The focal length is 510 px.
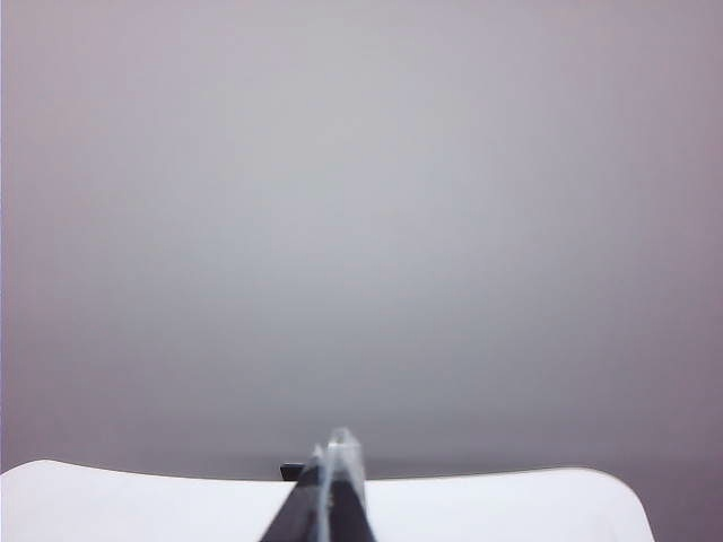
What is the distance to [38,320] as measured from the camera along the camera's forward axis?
1049 millimetres

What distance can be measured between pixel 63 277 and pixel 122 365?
0.204 m

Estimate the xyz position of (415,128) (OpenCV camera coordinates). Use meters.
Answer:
(0.068, -0.203, 0.738)

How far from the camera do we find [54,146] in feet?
2.896

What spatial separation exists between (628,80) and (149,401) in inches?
39.59

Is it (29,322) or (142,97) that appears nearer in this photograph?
(142,97)

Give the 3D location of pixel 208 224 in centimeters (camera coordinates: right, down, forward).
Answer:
(-27.1, -7.7, 87.4)

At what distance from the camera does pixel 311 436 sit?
974mm

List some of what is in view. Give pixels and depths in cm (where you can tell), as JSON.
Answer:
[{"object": "desk", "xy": [136, 504], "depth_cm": 55.0}, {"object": "dark block", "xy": [294, 471]}]

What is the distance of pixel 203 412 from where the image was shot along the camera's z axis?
102.4cm

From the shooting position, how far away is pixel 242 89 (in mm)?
781

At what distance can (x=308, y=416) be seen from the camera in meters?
0.961

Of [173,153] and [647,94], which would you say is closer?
[647,94]

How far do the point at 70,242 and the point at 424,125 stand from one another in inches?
27.09

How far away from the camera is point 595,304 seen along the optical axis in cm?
75.1

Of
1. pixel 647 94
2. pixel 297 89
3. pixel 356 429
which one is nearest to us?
pixel 647 94

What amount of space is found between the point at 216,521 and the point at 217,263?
1.581 feet

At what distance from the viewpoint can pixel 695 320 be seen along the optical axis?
721 millimetres
